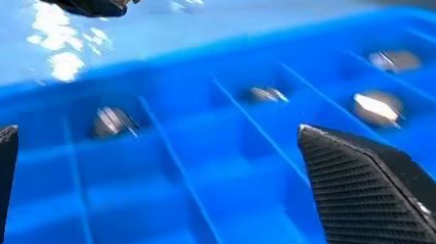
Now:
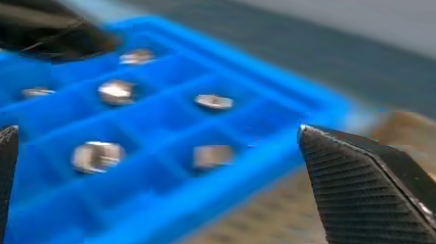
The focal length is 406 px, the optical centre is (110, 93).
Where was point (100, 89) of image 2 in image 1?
[354, 102]
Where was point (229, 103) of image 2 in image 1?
out of view
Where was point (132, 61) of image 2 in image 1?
[388, 68]
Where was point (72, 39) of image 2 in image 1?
moved
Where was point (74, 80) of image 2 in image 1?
[307, 83]
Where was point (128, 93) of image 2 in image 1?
[396, 113]
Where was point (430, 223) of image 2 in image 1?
on the gripper
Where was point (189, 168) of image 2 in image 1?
out of view
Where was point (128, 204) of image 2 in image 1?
out of view
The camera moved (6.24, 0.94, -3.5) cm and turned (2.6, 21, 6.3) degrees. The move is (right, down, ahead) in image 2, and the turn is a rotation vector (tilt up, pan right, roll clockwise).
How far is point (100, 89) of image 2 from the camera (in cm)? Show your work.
Same point in image 1: (354, 102)
Lens distortion: small
With the camera's turn undone = (354, 102) rotated by (-2.6, -21, -6.3) degrees = (182, 102)
Parallax in x = 182 - 100 = 82 px
Pixels from centre = 182 - 110 = 72 px
Depth = (focal length * move right - pixels from centre * move ahead) / parallax = (406 * 6.24 - 72 * (-3.5)) / 82 = (2533.44 - (-252)) / 82 = 2785.44 / 82 = 34.0 cm
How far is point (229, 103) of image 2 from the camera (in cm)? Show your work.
Same point in image 1: out of view, so can't triangulate
Estimated depth: about 32.3 cm
